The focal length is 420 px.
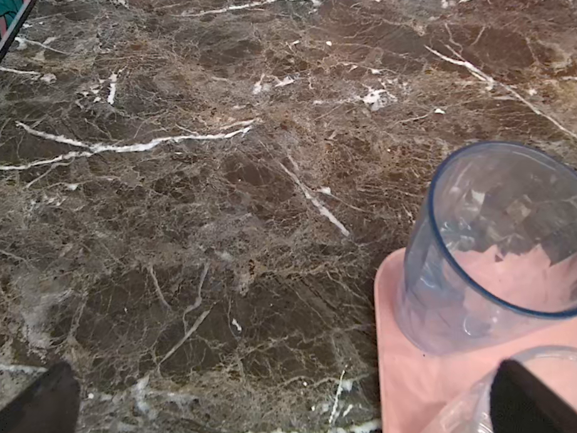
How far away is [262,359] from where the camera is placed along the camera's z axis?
314 mm

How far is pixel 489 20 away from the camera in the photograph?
1.514ft

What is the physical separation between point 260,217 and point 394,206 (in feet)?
0.37

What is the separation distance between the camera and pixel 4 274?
0.34m

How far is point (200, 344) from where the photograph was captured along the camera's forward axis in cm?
31.7

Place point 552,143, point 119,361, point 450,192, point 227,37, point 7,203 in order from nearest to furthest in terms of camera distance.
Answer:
point 450,192 → point 119,361 → point 7,203 → point 552,143 → point 227,37

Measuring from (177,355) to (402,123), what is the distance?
0.885 ft

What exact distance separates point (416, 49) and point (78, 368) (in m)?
0.41

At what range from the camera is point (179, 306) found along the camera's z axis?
12.91 inches

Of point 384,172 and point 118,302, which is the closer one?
point 118,302

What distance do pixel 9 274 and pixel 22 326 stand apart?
4.3cm

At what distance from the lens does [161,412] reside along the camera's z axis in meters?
0.30

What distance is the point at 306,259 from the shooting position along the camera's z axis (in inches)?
13.53

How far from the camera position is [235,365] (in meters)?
0.31

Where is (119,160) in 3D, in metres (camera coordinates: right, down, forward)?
(-0.154, -0.049, 0.379)

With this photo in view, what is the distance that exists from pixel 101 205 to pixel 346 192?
0.688 ft

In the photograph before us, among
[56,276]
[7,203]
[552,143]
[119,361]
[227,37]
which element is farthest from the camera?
[227,37]

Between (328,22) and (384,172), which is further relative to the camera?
(328,22)

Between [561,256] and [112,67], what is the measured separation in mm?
417

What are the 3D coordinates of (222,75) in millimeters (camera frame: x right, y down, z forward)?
(-69, -138, 423)

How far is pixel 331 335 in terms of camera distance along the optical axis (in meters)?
0.32

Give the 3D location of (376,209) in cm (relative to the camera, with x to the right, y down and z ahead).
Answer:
(7.3, -0.8, 36.2)

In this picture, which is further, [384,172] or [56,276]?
[384,172]
